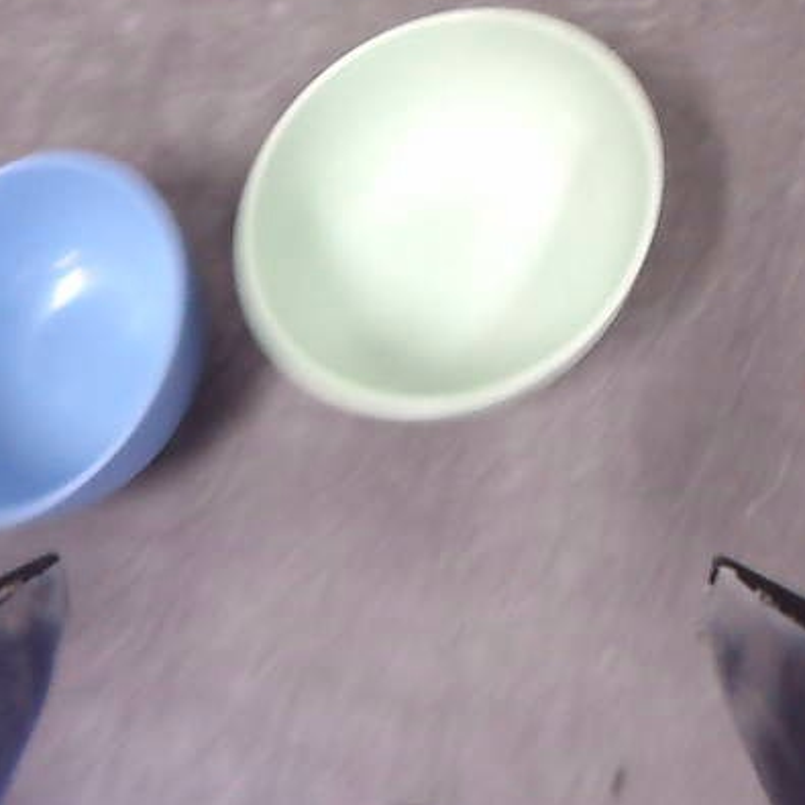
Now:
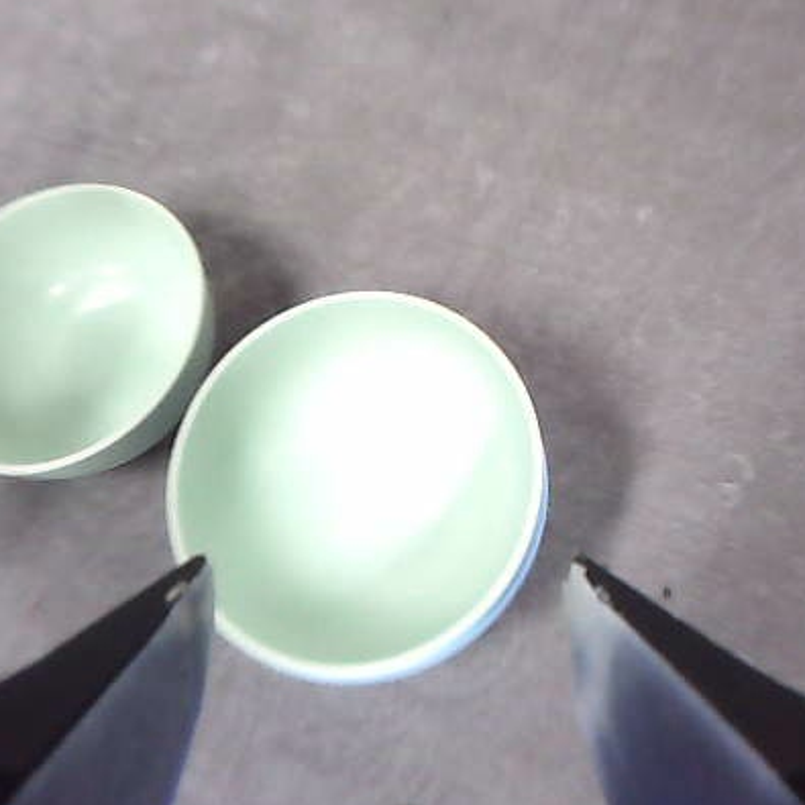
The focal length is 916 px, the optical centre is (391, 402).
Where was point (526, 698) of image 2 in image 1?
[248, 496]
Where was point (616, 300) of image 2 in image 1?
[260, 103]
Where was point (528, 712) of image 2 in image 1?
[252, 508]
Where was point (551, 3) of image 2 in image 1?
out of view
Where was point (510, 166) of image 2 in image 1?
[144, 12]
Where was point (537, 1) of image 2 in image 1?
out of view
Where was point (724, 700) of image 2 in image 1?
on the gripper
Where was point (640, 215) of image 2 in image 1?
[268, 16]
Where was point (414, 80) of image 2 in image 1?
out of view
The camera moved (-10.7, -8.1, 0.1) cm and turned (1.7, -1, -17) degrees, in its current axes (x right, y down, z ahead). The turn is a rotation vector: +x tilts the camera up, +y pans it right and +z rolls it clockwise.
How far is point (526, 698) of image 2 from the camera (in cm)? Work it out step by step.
In image 1: (248, 496)
Lens distortion: small
Without the rotation = (248, 496) rotated by (-1.7, 1, 17) degrees = (239, 479)
Disparity in x = 239 - 526 = -287 px
Pixels from centre = 239 - 391 = -152 px
Depth = (focal length * move right - pixels from centre * move ahead) / disparity = (916 * (-10.7) - (-152) * 0.1) / (-287) = (-9801.2 - (-15.2)) / (-287) = -9786 / (-287) = 34.1 cm
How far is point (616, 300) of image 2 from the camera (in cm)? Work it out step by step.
In image 1: (260, 103)
Lens distortion: small
Without the rotation = (260, 103) rotated by (-1.7, 1, 17) degrees = (365, 110)
Disparity in x = 365 - 616 = -251 px
Pixels from centre = 365 - 391 = -26 px
Depth = (focal length * move right - pixels from centre * move ahead) / disparity = (916 * (-10.7) - (-26) * 0.1) / (-251) = (-9801.2 - (-2.6)) / (-251) = -9798.6 / (-251) = 39.0 cm
